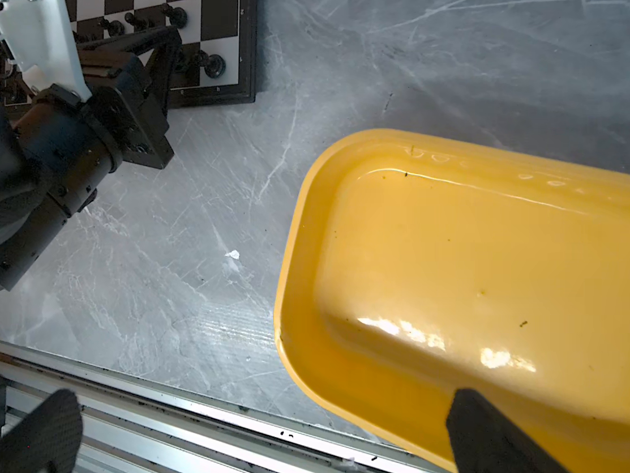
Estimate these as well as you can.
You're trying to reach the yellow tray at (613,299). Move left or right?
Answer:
Right
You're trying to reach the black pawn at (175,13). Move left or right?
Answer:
Left
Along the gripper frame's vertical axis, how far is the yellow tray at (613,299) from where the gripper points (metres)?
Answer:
Down by 0.071 metres
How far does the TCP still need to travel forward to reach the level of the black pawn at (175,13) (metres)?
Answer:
0.295 metres
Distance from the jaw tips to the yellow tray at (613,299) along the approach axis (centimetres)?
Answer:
11.4 centimetres
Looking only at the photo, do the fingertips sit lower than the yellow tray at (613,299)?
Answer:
Yes
